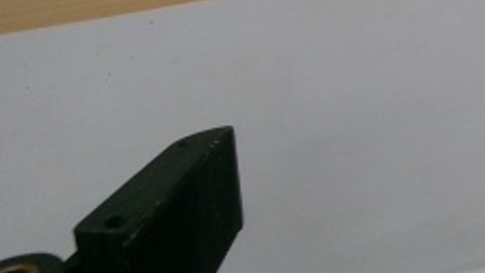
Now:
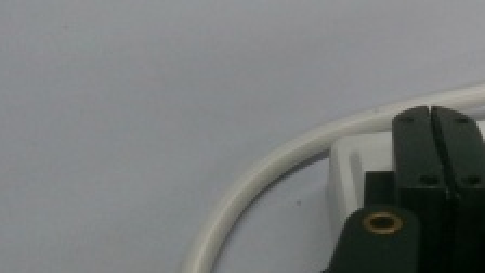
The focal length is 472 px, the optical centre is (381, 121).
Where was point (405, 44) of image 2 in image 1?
[423, 215]
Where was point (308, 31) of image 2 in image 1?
[335, 205]
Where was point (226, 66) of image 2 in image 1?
[262, 243]
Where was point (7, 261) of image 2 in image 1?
out of view
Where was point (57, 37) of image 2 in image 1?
hidden
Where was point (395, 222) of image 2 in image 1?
on the gripper
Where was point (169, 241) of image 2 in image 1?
out of view
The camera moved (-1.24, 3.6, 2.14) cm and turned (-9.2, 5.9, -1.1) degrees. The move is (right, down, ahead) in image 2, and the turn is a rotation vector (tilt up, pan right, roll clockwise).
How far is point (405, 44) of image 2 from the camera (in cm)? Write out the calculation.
Match in image 1: (423, 215)
Lens distortion: small
Corrected for the turn = (423, 215) rotated by (9.2, -5.9, 1.1) degrees = (373, 138)
Parallax in y = 138 − 44 = 94 px
Pixels from centre = 138 − 121 = 17 px
Depth = (focal length × move down − pixels from centre × move ahead) / parallax = (472 × 3.6 − 17 × 2.14) / 94 = (1699.2 − 36.38) / 94 = 1662.82 / 94 = 17.7 cm
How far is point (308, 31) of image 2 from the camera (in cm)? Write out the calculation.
Match in image 1: (335, 205)
Lens distortion: small
Corrected for the turn = (335, 205) rotated by (9.2, -5.9, 1.1) degrees = (285, 128)
Parallax in y = 128 − 31 = 97 px
Pixels from centre = 128 − 121 = 7 px
Depth = (focal length × move down − pixels from centre × move ahead) / parallax = (472 × 3.6 − 7 × 2.14) / 97 = (1699.2 − 14.98) / 97 = 1684.22 / 97 = 17.4 cm
